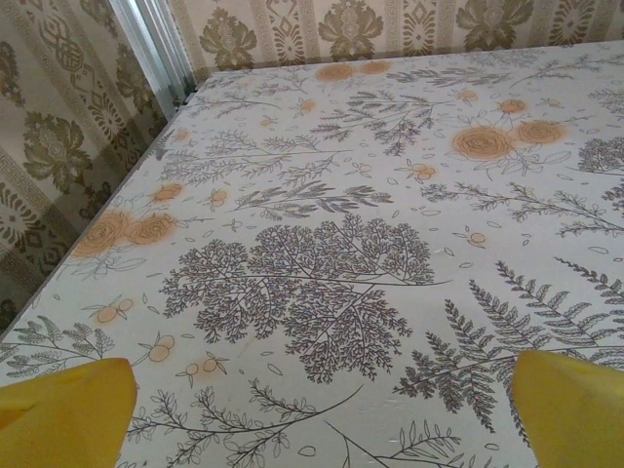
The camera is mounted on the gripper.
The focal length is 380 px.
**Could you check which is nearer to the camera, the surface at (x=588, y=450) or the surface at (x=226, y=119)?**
The surface at (x=588, y=450)

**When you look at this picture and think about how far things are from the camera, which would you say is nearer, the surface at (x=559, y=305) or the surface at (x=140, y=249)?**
The surface at (x=559, y=305)

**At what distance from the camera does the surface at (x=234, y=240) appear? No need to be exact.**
Approx. 245 millimeters

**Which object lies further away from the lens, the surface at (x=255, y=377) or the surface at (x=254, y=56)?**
The surface at (x=254, y=56)

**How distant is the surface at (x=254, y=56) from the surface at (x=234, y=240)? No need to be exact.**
Approx. 294 millimeters

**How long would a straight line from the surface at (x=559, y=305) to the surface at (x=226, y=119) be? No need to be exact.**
Approx. 305 millimeters

